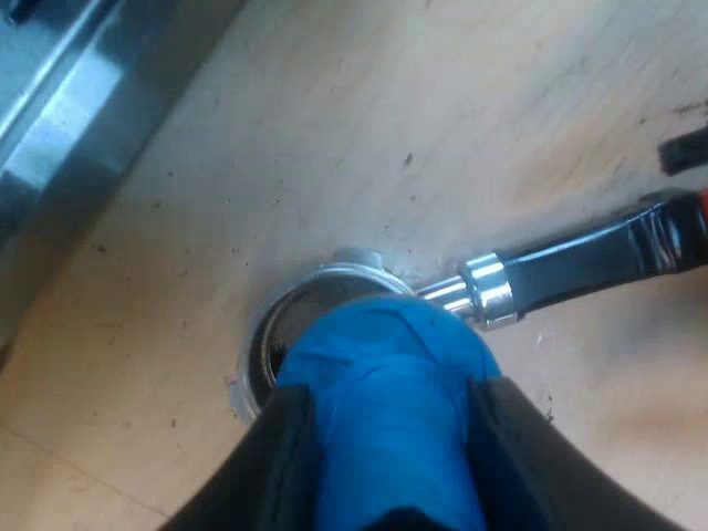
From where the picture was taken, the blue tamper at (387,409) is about 10 cm away.
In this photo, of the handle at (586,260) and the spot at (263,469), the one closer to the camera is the spot at (263,469).
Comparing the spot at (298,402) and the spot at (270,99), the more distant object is the spot at (270,99).
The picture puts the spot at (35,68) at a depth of 17 cm.
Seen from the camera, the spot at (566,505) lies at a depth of 8 cm.
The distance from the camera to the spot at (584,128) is 25 cm.
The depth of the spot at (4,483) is 22 cm.
